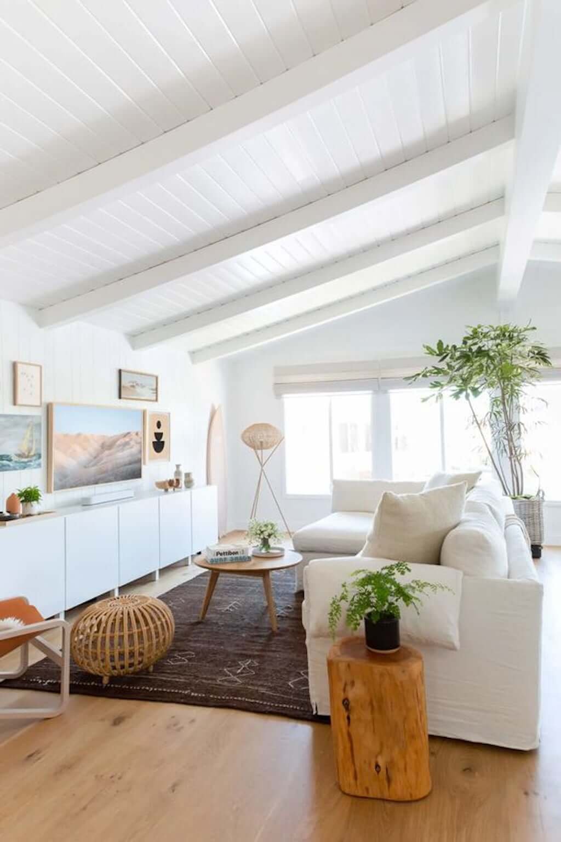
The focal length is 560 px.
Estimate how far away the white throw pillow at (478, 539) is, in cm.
228.5
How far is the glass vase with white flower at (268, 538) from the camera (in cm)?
391.6
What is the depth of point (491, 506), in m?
3.289
